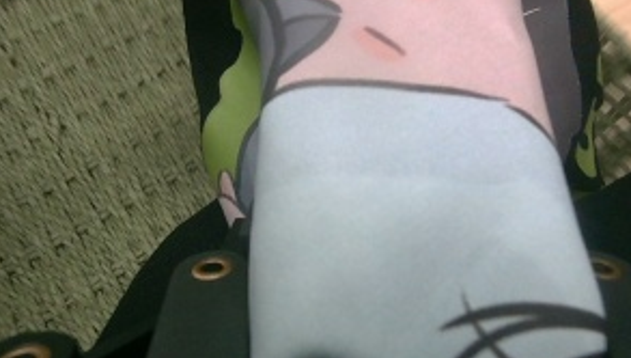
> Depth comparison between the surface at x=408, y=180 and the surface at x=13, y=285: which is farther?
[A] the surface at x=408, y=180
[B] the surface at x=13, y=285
B
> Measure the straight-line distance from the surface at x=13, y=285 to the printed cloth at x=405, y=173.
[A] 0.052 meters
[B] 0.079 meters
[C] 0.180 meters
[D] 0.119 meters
C
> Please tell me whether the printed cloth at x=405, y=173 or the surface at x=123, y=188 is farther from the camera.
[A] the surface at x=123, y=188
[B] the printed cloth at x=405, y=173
A
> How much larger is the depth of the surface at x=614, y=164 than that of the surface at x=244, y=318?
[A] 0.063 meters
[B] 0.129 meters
B
